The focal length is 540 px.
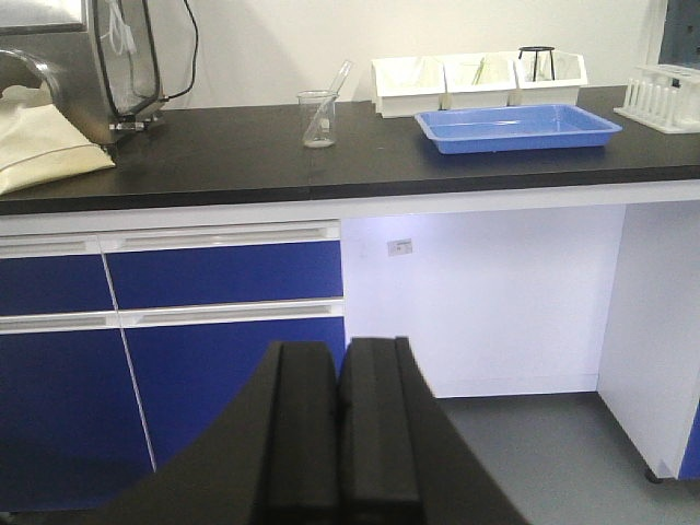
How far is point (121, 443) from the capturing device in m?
1.026

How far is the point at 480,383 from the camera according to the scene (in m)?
1.433

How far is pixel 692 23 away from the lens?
4.605 feet

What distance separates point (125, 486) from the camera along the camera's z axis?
3.519 ft

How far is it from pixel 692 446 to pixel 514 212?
1.925 ft

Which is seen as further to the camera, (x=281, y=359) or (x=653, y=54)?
(x=653, y=54)

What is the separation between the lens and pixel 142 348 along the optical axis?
3.117ft

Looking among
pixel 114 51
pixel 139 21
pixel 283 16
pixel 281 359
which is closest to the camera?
pixel 281 359

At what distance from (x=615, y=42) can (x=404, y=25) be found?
568 millimetres

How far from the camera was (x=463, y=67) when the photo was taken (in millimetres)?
1277

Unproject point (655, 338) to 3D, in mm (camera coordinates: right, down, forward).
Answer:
(675, 212, 1156)

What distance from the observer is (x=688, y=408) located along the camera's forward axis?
105.7cm

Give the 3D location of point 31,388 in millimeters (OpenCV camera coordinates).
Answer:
(-557, 270, 976)

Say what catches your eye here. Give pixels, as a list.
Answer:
- beaker [318, 121]
- test tube [338, 84]

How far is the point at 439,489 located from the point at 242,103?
151.6 centimetres

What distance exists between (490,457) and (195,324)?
788mm

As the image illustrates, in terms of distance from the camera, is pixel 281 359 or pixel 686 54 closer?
pixel 281 359

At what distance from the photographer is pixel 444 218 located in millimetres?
1251
